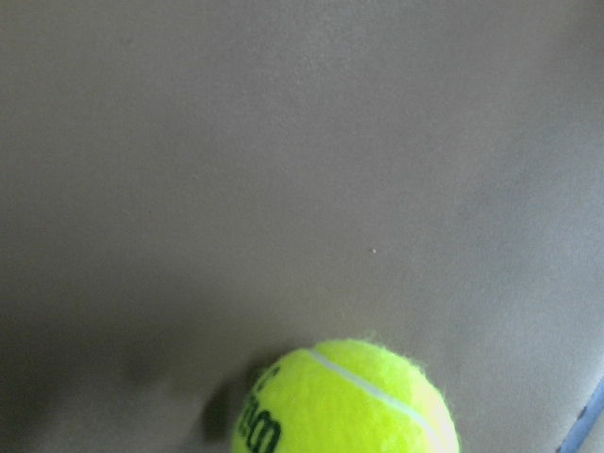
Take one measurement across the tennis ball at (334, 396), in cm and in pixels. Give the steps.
Real span ≈ 5.7 cm
Edges: (248, 396), (441, 396)
Span in pixels = 441 − 248 = 193 px
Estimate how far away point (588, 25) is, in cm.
17.8
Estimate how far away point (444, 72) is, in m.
0.165
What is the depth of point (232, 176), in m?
0.151
